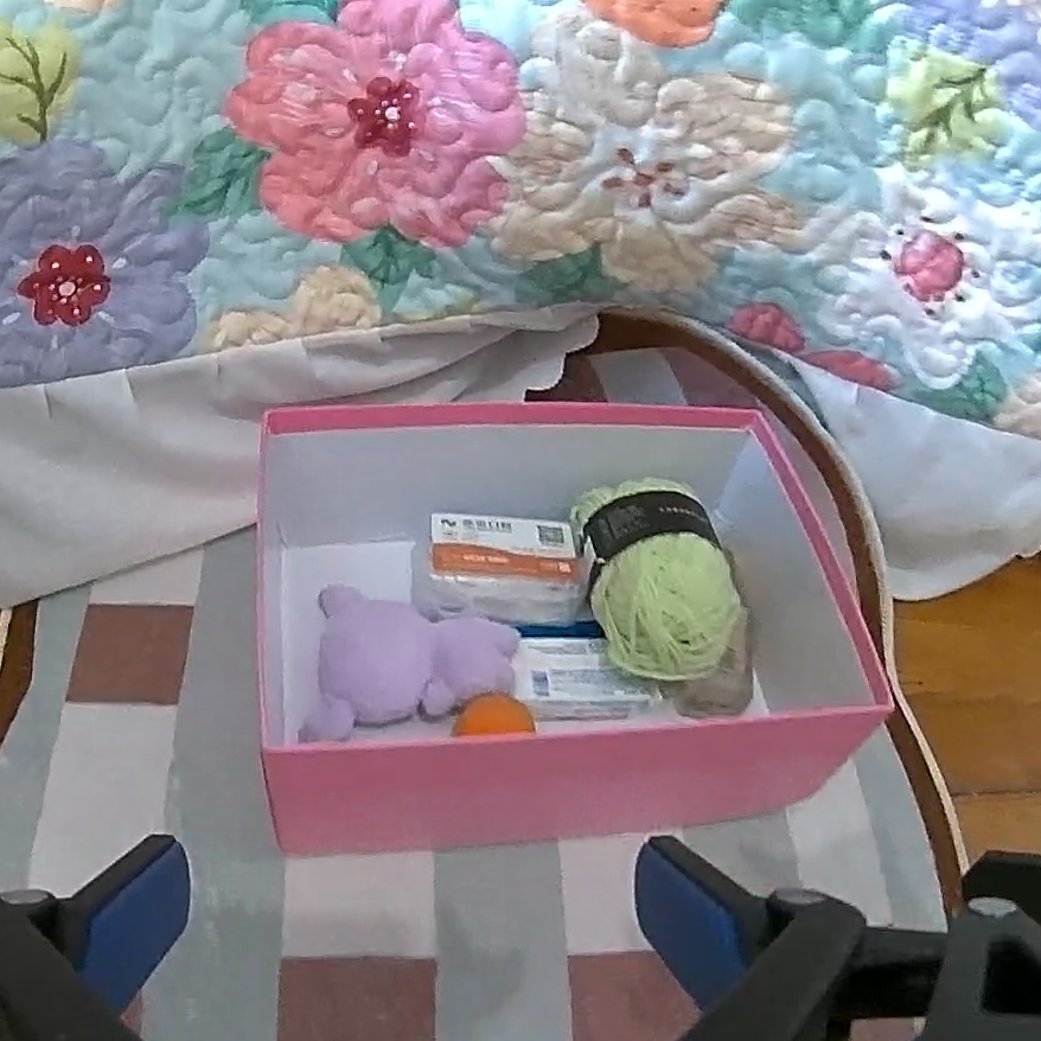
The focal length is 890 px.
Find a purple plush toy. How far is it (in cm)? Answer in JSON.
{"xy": [384, 660], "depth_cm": 43.8}
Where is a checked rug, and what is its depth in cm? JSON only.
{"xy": [372, 981], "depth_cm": 38.1}
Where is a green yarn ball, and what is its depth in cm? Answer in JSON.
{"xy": [663, 583], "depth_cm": 41.4}
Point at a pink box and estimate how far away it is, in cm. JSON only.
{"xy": [574, 785], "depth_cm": 37.2}
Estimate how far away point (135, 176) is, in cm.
37.7
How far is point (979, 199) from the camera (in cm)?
32.1
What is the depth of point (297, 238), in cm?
44.0
